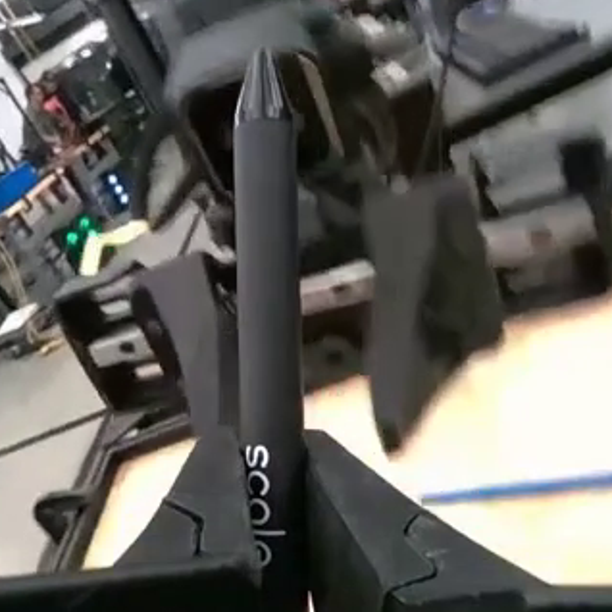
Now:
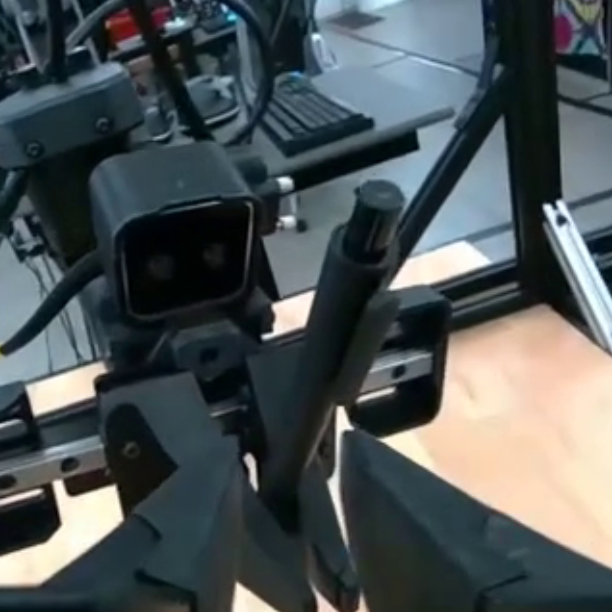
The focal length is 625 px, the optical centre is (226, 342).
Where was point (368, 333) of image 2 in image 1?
moved
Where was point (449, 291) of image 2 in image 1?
out of view
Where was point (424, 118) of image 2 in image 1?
out of view
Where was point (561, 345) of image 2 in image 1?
out of view
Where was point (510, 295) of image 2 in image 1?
out of view
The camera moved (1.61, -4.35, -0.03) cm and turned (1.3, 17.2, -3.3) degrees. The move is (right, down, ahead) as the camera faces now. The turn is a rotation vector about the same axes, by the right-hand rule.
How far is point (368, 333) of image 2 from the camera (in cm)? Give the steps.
Match in image 1: it moved, so can't triangulate
Depth ≈ 12.4 cm
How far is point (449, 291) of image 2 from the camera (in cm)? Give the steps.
Match in image 1: out of view, so can't triangulate
Depth ≈ 67.2 cm
